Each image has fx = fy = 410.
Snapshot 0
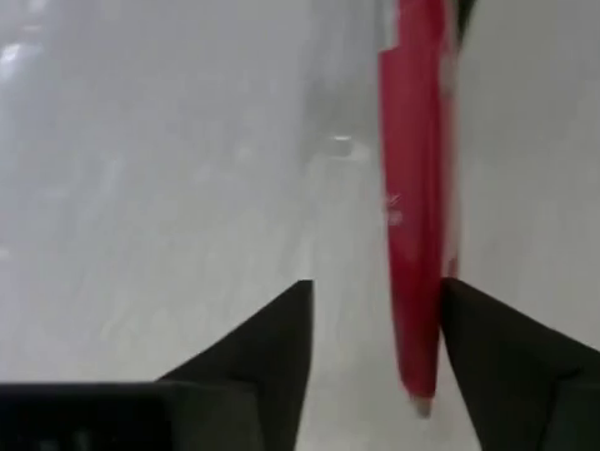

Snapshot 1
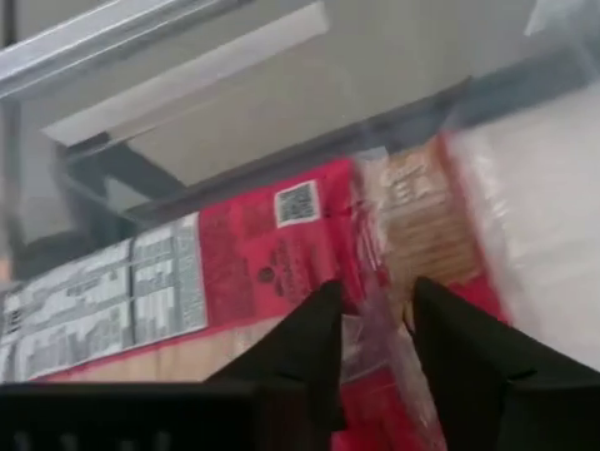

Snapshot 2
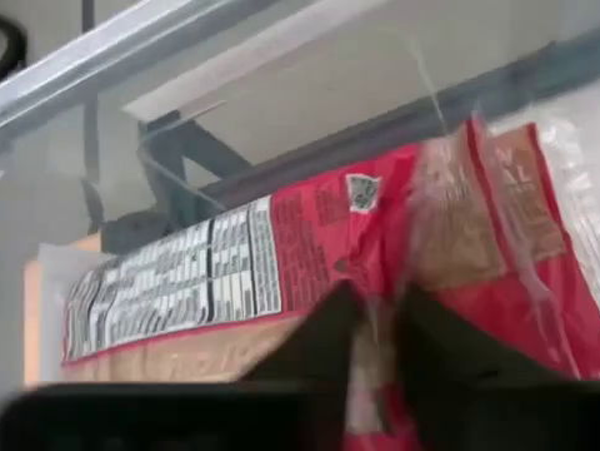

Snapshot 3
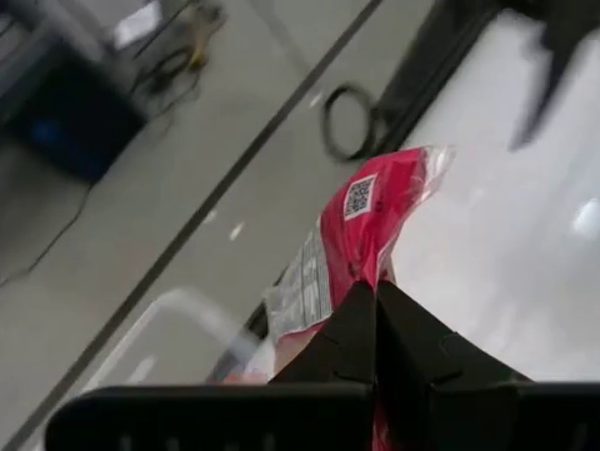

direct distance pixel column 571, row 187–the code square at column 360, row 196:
36.7 centimeters
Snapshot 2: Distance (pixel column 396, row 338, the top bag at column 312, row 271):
2.6 centimeters
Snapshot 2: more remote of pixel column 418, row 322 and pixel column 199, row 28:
Pixel column 199, row 28
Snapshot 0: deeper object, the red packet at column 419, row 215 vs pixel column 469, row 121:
Pixel column 469, row 121
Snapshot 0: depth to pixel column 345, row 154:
23.1 centimeters
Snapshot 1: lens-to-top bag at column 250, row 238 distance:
14.5 centimeters
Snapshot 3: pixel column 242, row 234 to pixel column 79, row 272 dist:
95.2 centimeters
